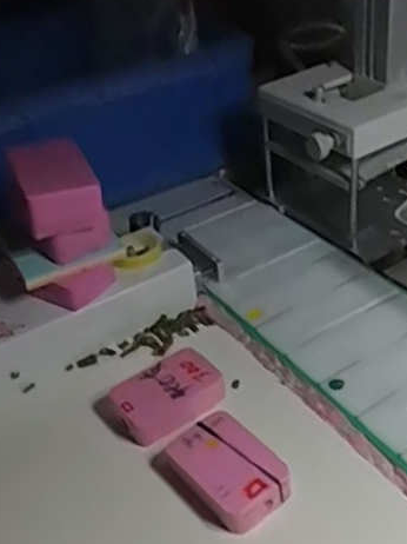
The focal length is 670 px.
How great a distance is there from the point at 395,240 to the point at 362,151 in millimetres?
101

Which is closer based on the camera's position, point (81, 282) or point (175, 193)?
point (81, 282)

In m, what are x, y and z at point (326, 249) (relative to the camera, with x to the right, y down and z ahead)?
(0.105, -0.019, 0.574)

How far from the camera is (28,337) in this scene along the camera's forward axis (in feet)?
1.58

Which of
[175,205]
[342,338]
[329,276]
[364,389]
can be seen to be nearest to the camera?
[364,389]

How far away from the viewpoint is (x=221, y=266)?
55.2 centimetres

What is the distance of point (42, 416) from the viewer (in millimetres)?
495

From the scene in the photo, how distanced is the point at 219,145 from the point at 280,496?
1.447 ft

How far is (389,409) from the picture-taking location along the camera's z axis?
420mm

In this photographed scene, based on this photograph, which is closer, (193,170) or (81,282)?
(81,282)

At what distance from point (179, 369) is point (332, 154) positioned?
21.3cm

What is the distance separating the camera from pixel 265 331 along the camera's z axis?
0.50 meters

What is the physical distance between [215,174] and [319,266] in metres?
0.23

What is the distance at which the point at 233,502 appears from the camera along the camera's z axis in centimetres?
36.4

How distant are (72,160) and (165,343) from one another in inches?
5.82

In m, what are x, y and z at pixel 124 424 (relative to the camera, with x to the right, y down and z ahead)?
(-0.052, 0.099, 0.436)

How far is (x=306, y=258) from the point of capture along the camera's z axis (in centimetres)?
56.5

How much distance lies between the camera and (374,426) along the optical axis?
41.2cm

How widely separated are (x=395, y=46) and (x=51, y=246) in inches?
12.65

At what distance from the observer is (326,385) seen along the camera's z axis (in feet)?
1.45

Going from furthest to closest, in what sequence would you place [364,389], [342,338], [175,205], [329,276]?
[175,205] > [329,276] > [342,338] > [364,389]

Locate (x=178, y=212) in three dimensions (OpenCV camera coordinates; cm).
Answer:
(-2.5, -5.9, 68.1)
